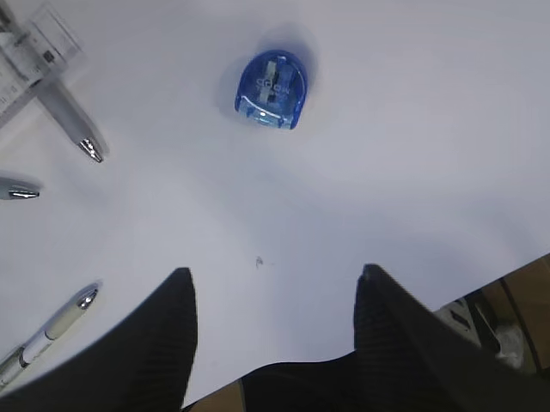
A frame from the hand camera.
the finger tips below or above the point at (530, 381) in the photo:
above
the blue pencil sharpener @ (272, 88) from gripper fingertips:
12.8 cm
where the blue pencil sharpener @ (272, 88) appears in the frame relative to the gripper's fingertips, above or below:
above
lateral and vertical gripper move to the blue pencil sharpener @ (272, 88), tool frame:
right 0.3 cm, up 3.0 cm
